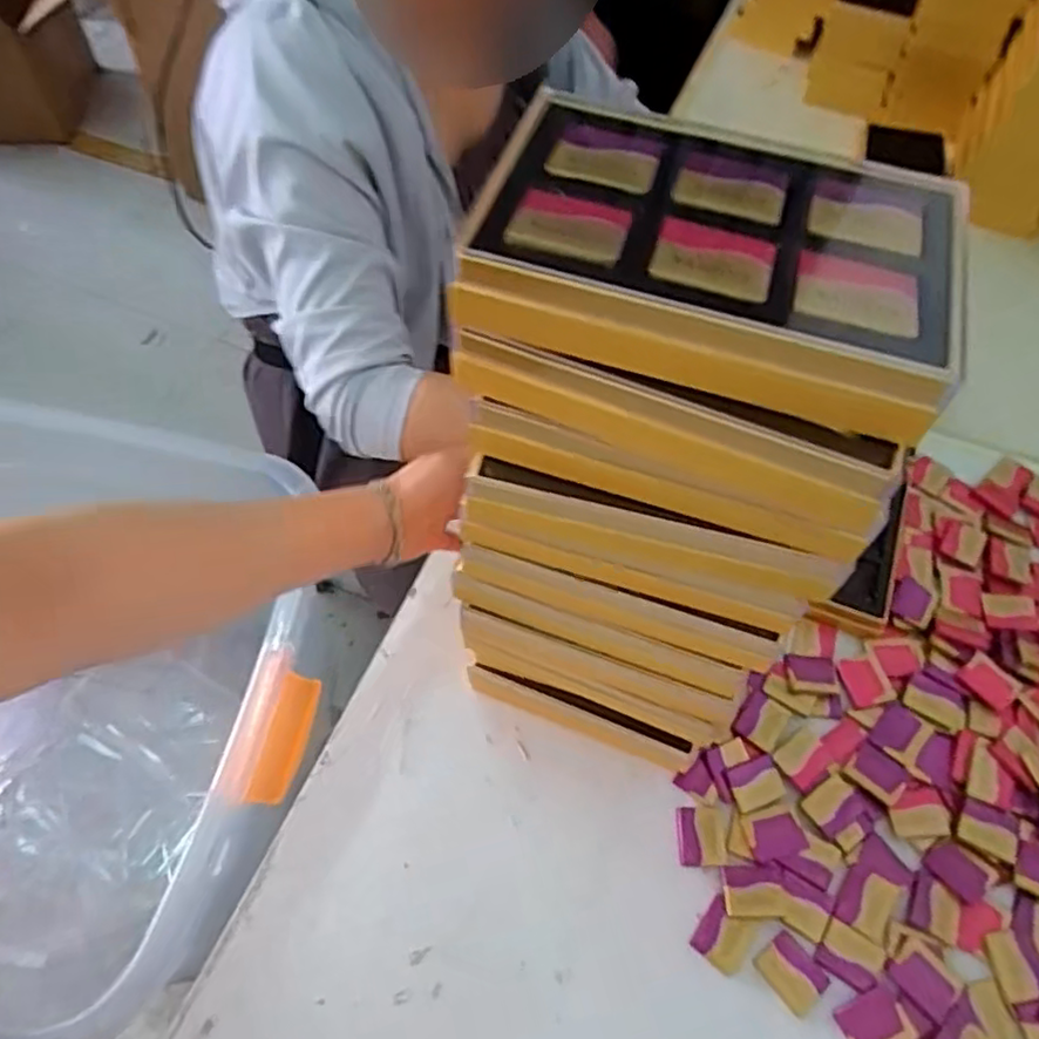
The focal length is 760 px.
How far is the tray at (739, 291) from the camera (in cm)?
27.8
